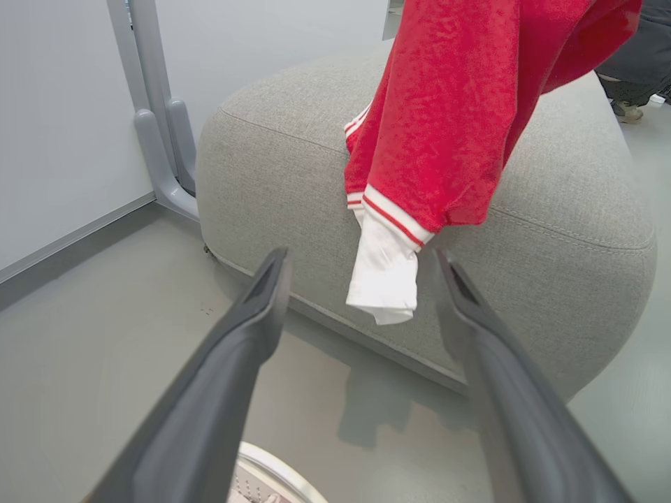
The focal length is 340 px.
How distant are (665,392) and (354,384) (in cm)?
56.1

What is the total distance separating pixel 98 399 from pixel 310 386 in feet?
1.01

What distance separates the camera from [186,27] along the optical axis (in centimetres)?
65.6

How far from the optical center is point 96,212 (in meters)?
0.65

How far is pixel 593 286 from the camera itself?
0.29 metres

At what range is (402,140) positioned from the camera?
0.23m

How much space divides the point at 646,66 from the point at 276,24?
5.374 feet

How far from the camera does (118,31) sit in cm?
56.3

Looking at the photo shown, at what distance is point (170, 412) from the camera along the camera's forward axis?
62 millimetres

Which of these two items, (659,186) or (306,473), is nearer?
(306,473)

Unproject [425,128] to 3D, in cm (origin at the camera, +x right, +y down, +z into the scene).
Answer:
(5.9, -8.0, 22.1)

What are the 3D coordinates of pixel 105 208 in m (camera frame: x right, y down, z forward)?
(-0.439, -0.082, 0.659)

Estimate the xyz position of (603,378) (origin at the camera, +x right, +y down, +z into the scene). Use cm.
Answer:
(48.1, 22.8, 55.8)

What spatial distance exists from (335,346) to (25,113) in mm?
592

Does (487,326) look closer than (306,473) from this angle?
Yes

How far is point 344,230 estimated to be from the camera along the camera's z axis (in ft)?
1.28

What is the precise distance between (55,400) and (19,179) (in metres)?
0.34

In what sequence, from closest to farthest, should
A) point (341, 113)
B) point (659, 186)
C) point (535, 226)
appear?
1. point (535, 226)
2. point (341, 113)
3. point (659, 186)

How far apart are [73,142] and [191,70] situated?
270 millimetres

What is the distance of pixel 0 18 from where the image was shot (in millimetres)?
433

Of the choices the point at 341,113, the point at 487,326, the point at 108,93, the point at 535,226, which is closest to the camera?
the point at 487,326

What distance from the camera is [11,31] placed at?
0.45 metres
